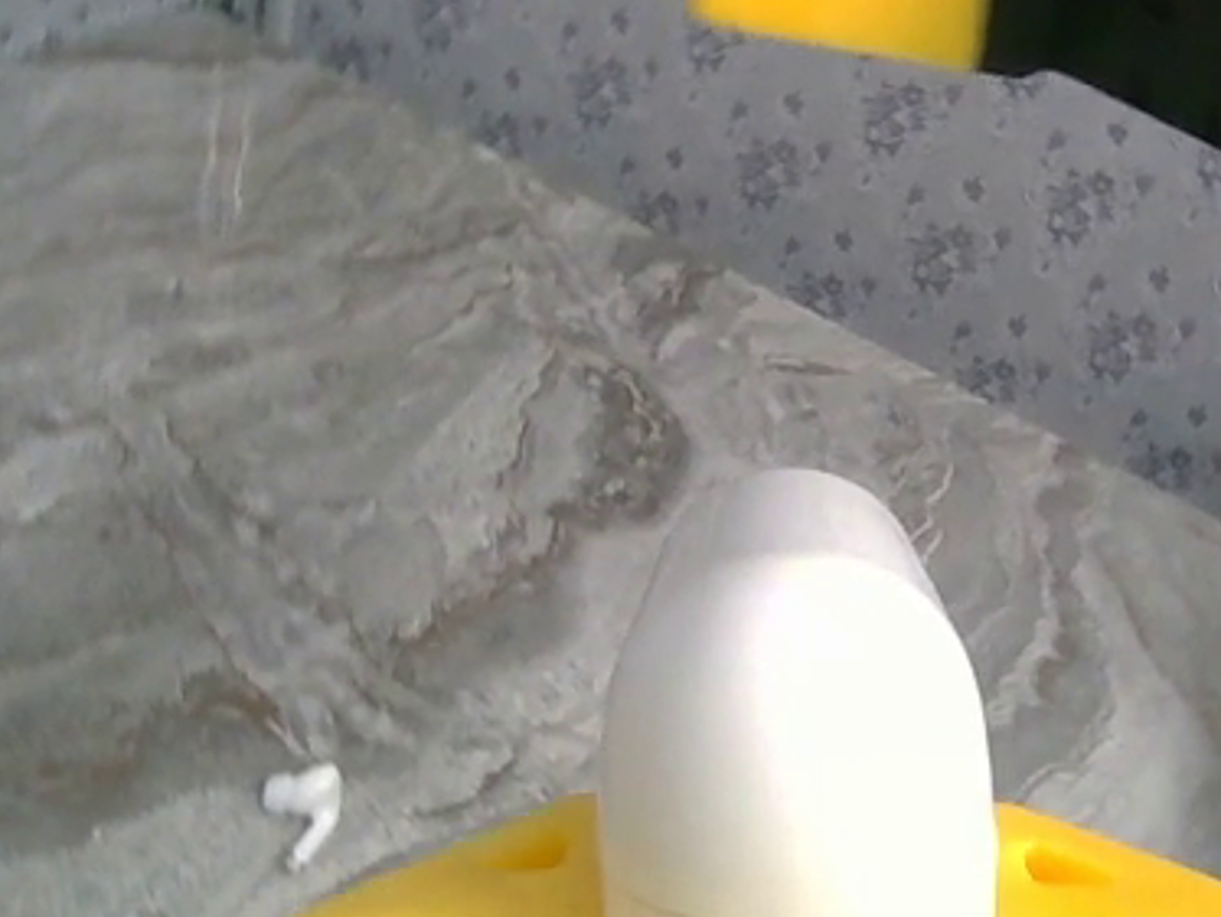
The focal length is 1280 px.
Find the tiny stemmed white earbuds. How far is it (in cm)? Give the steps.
Pixel: (318, 791)
Edge pixels: (301, 771), (301, 866)
Apparent size = 866 - 771 = 95 px
True size ~ 2.8 cm
Distance = focal length * true size / apparent size = 1280 * 2.8 / 95 = 37.7 cm
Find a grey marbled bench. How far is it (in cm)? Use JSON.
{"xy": [112, 432], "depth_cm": 47.6}
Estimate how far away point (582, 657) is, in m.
0.468
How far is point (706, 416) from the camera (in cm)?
60.7
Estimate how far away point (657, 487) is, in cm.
55.5
